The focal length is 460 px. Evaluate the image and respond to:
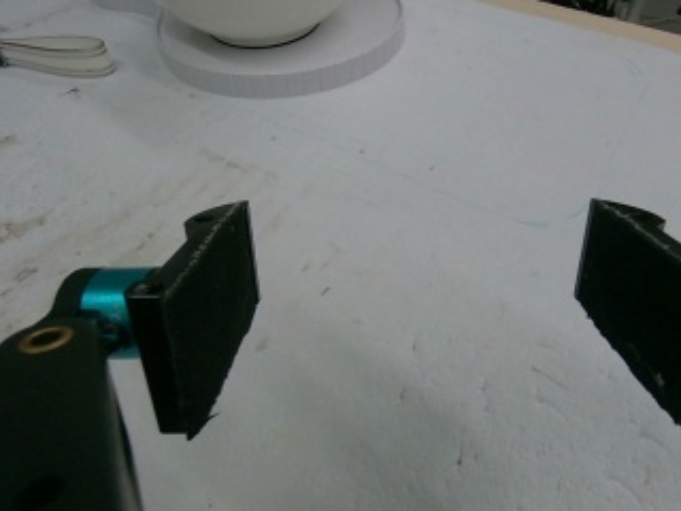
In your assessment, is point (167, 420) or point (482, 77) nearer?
point (167, 420)

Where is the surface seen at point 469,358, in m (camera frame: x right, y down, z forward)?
(0.046, 0.037, 0.163)

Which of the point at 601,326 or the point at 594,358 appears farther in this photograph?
the point at 594,358

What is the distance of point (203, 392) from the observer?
0.09 metres

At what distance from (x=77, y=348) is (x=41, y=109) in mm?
271

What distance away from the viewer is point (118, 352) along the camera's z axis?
8.3cm

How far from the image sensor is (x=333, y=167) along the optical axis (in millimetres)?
233

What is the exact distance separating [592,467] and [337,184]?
6.10 inches

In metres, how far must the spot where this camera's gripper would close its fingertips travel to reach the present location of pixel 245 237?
0.04

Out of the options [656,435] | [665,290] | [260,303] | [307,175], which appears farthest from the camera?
[307,175]

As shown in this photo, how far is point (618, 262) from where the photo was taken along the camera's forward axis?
0.300 feet

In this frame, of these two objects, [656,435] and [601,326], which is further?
[656,435]

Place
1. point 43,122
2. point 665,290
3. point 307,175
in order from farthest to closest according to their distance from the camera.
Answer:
point 43,122 → point 307,175 → point 665,290

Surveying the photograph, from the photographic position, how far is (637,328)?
0.282ft

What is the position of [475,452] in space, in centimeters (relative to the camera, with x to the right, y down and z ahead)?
(4.3, 6.3, 14.4)

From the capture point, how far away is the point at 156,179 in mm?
235

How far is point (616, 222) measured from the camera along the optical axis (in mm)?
92

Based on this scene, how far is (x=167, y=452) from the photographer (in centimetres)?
15.1

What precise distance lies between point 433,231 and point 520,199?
4.7 cm

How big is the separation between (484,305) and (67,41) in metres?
0.30

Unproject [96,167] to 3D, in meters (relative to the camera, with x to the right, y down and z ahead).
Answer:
(-0.122, -0.045, 0.244)

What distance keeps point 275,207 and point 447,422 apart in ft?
0.40

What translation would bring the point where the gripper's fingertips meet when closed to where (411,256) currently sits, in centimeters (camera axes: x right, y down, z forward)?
(1.2, -0.6, 8.2)

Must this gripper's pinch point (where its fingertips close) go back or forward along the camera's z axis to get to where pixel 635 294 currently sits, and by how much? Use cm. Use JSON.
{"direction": "back", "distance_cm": 2.5}

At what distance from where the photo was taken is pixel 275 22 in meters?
0.26

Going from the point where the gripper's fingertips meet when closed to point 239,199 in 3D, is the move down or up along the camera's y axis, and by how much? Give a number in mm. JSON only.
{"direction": "up", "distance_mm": 33}

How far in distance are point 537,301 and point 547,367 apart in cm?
2.8
